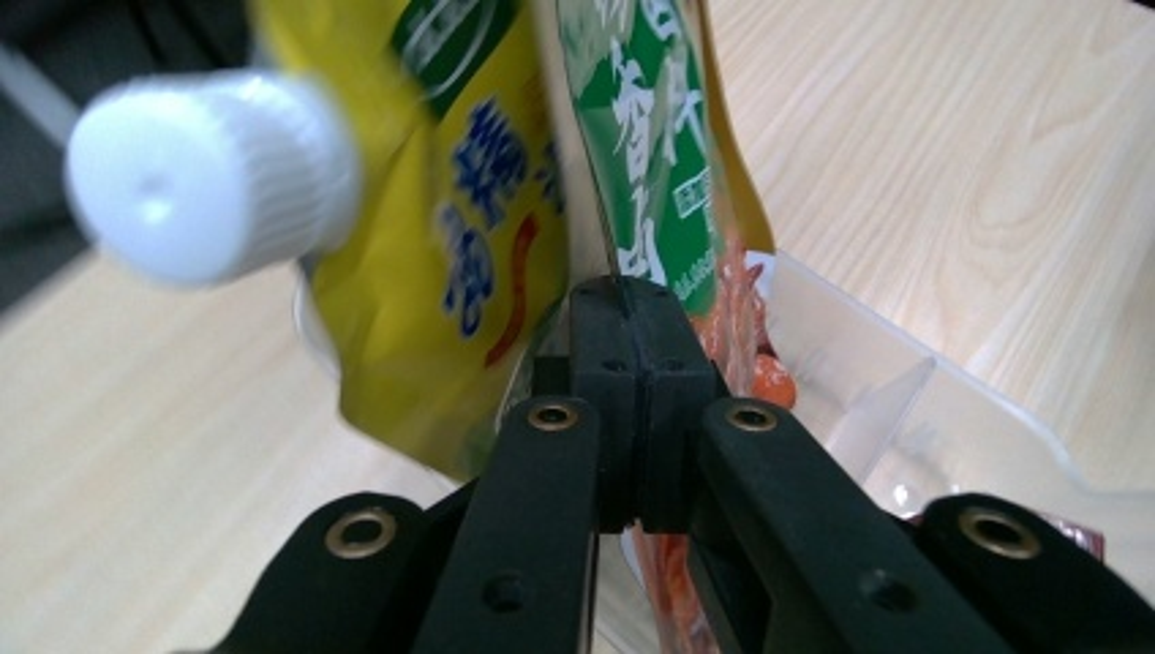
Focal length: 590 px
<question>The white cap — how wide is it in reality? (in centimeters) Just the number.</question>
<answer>1.9</answer>
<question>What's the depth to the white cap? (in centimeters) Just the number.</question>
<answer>5.4</answer>
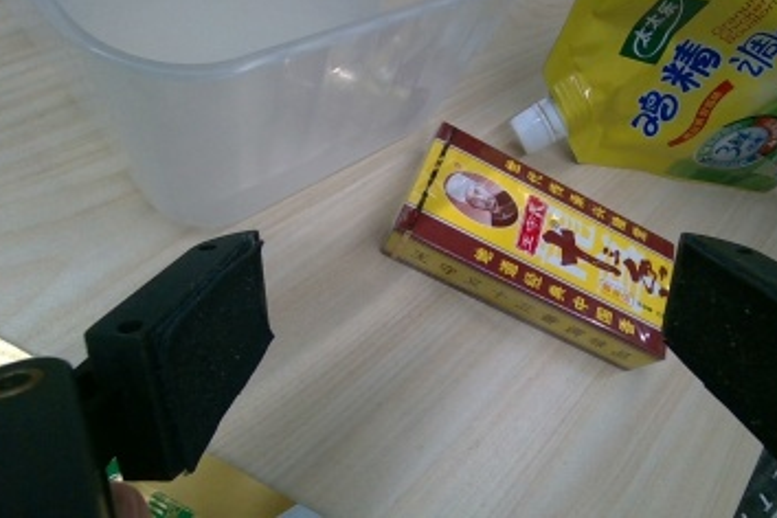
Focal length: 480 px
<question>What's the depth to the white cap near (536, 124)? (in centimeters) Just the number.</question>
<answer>23.0</answer>
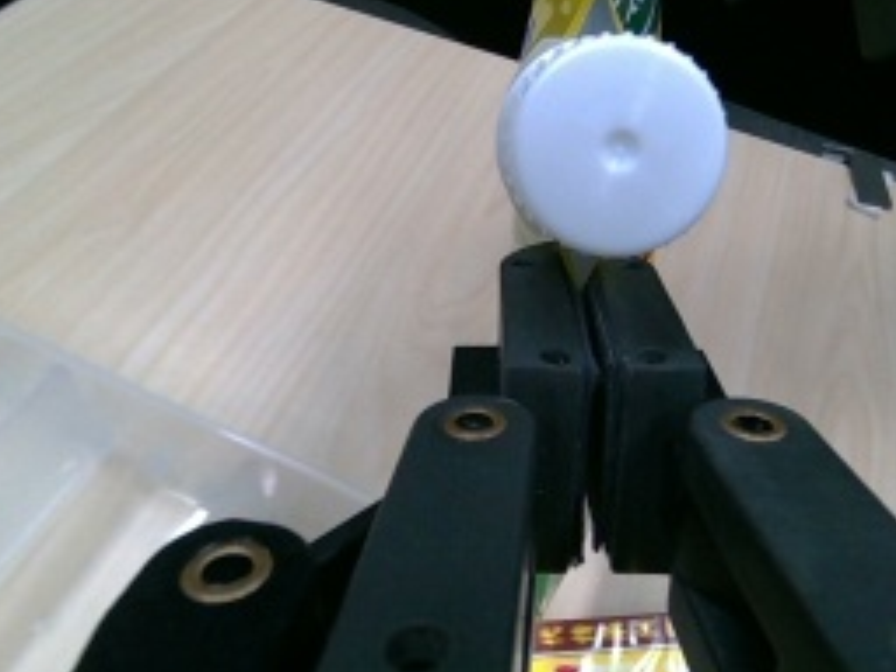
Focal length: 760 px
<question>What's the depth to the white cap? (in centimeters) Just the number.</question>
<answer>8.7</answer>
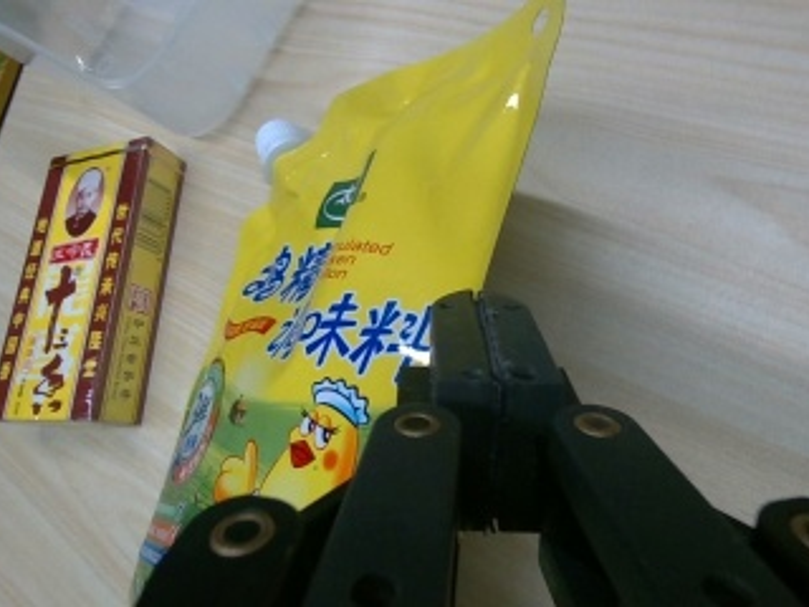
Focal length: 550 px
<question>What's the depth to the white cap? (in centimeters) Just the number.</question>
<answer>22.0</answer>
